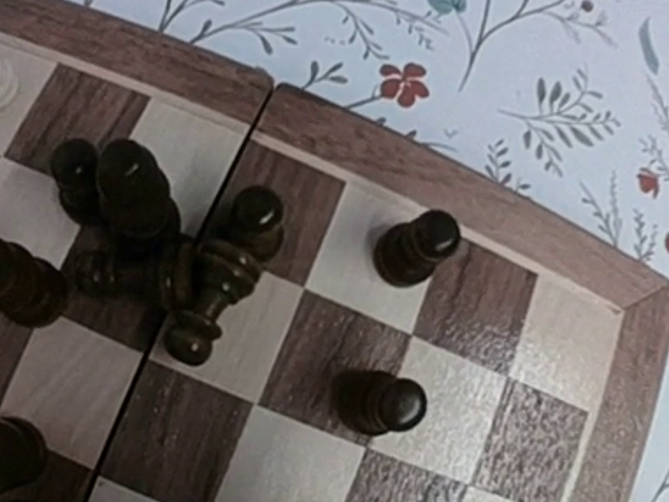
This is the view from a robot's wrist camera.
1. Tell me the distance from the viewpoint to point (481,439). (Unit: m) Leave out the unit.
0.15
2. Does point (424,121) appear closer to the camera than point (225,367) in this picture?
No.
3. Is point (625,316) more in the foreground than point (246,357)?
No.
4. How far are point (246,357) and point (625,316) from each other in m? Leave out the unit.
0.11
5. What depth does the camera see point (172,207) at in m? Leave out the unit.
0.14
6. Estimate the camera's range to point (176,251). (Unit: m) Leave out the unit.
0.13
